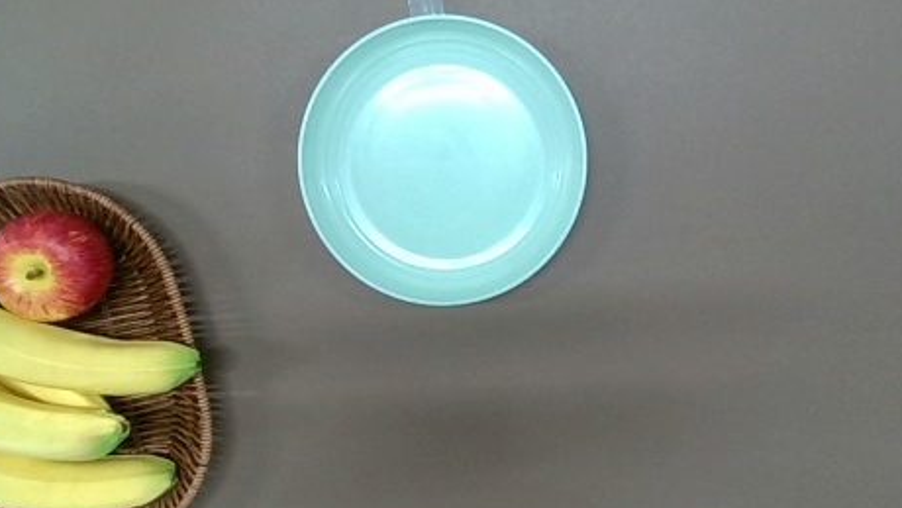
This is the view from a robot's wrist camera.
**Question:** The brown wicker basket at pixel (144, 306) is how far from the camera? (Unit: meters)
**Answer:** Roughly 0.554 meters.

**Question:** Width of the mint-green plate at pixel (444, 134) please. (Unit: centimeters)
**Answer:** Roughly 19.6 centimeters.

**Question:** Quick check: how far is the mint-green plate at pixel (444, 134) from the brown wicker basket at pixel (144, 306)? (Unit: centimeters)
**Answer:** Roughly 25.3 centimeters.

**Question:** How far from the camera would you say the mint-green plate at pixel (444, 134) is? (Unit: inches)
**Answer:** Roughly 21.1 inches.

